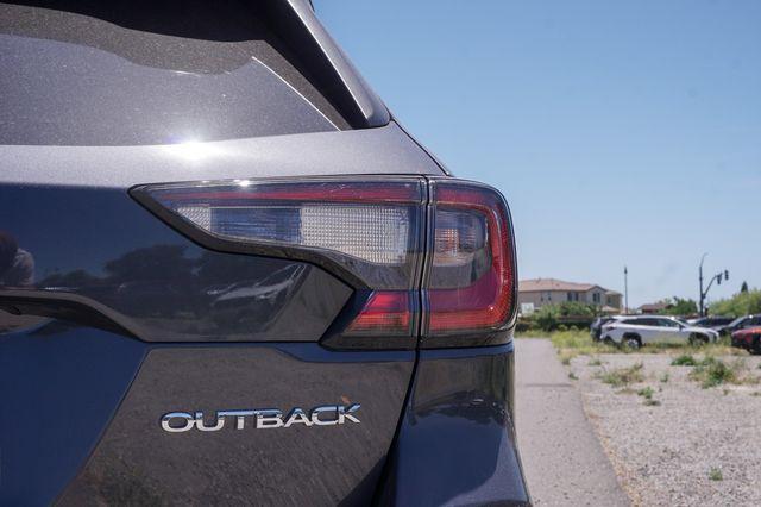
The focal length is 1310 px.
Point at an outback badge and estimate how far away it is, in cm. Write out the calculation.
Pixel: (260, 418)
Opposite edges: (161, 423), (356, 413)
Apparent span = sqrt((356 - 161)^2 + (423 - 413)^2) = 195 px
Actual span ≈ 21.6 cm
Distance from the camera = focal length * actual span / apparent span = 1310 * 21.6 / 195 = 145.1 cm
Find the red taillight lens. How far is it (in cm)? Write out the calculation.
Pixel: (369, 245)
Opposite edges: (137, 188), (511, 285)
Apparent span = sqrt((511 - 137)^2 + (285 - 188)^2) = 386 px
Actual span ≈ 42.9 cm
Distance from the camera = focal length * actual span / apparent span = 1310 * 42.9 / 386 = 145.6 cm
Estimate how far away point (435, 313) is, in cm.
145.0
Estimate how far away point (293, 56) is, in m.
1.471
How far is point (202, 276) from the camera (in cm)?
144.3
